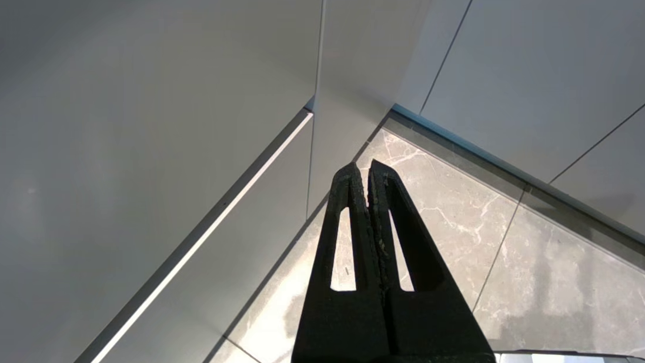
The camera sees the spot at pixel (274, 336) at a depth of 75.8cm.
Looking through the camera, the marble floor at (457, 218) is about 90.6cm away.
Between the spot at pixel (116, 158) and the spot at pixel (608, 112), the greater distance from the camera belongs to the spot at pixel (608, 112).
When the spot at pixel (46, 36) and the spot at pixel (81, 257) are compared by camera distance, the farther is the spot at pixel (81, 257).
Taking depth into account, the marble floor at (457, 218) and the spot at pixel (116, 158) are 83.1cm apart.
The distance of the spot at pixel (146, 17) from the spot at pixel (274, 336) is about 69.8cm.
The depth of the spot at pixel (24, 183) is 16.6cm.
